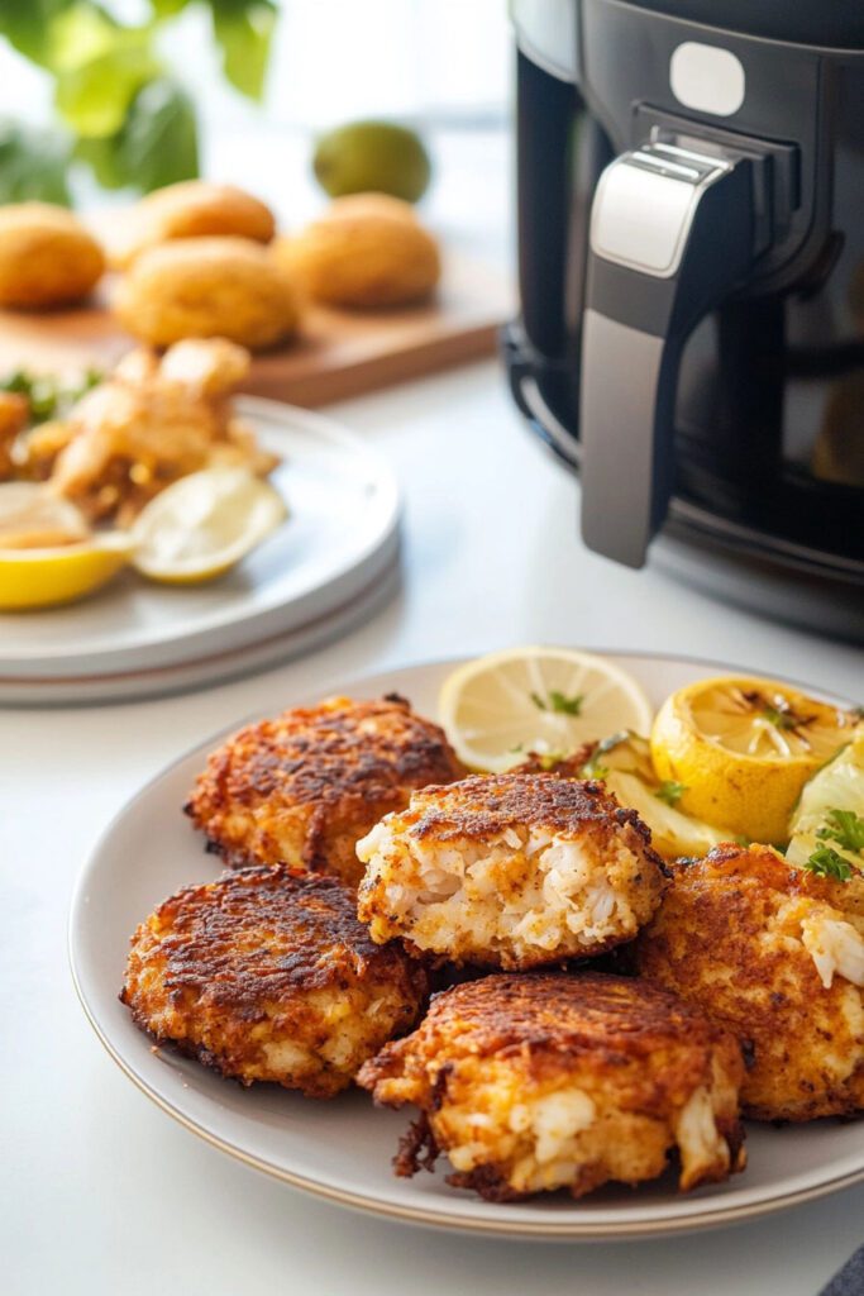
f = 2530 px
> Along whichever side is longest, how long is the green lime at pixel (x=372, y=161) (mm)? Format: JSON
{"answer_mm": 56}
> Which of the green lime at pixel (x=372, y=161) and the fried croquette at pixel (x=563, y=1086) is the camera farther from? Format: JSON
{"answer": "green lime"}
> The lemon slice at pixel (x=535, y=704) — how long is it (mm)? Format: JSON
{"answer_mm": 59}
